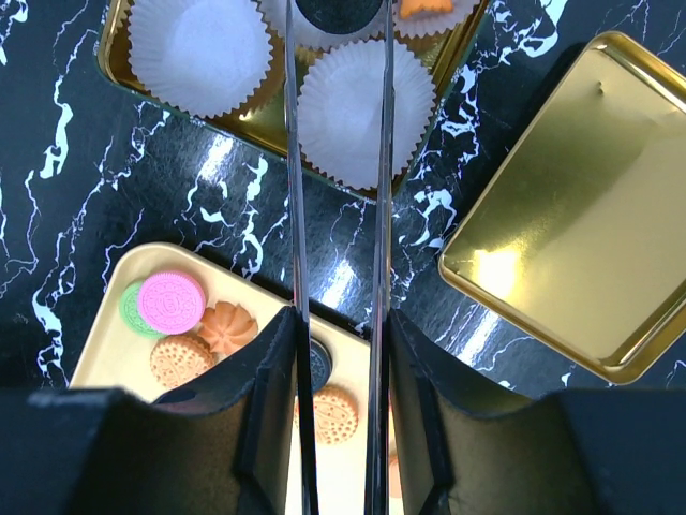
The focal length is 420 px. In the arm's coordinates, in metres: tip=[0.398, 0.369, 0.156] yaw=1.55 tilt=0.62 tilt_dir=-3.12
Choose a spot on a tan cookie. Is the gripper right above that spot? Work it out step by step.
Tan cookie: pixel (179, 358)
Where the gripper would land: (350, 239)
Offset right in the picture: about -0.121 m
Offset up in the picture: about -0.083 m
Picture right, in the arm's axes = (cos(yaw), sin(yaw)) = (cos(1.55), sin(1.55)) = (0.021, 1.000)
Picture up, in the arm's axes = (-sin(yaw), cos(yaw)) = (-1.000, 0.021)
Move = offset right * picture right + offset up * picture up = -0.121 * (0.021, 1.000) + (-0.083) * (-1.000, 0.021) = (0.080, -0.123) m
Target = tip + move = (0.398, 0.369) + (0.080, -0.123) = (0.478, 0.246) m
Length of the move = sqrt(0.080^2 + (-0.123)^2) = 0.147 m
Lined up (within 0.02 m)? 0.147 >= 0.02, so no
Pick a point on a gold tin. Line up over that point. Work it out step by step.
Gold tin: pixel (261, 128)
Where the gripper would land: (350, 239)
Offset right in the picture: about -0.056 m
Offset up in the picture: about 0.073 m
Picture right, in the arm's axes = (cos(yaw), sin(yaw)) = (cos(1.55), sin(1.55)) = (0.021, 1.000)
Picture up, in the arm's axes = (-sin(yaw), cos(yaw)) = (-1.000, 0.021)
Move = offset right * picture right + offset up * picture up = -0.056 * (0.021, 1.000) + 0.073 * (-1.000, 0.021) = (-0.074, -0.054) m
Target = tip + move = (0.398, 0.369) + (-0.074, -0.054) = (0.324, 0.315) m
Length of the move = sqrt((-0.074)^2 + (-0.054)^2) = 0.092 m
Already lined up (within 0.02 m)? 0.092 >= 0.02, so no
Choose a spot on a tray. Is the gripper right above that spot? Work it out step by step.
Tray: pixel (570, 246)
Where the gripper would land: (350, 239)
Offset right in the picture: about 0.150 m
Offset up in the picture: about -0.005 m
Picture right, in the arm's axes = (cos(yaw), sin(yaw)) = (cos(1.55), sin(1.55)) = (0.021, 1.000)
Picture up, in the arm's axes = (-sin(yaw), cos(yaw)) = (-1.000, 0.021)
Move = offset right * picture right + offset up * picture up = 0.150 * (0.021, 1.000) + (-0.005) * (-1.000, 0.021) = (0.008, 0.150) m
Target = tip + move = (0.398, 0.369) + (0.008, 0.150) = (0.406, 0.519) m
Length of the move = sqrt(0.008^2 + 0.150^2) = 0.150 m
Lined up (within 0.02 m)? 0.150 >= 0.02, so no
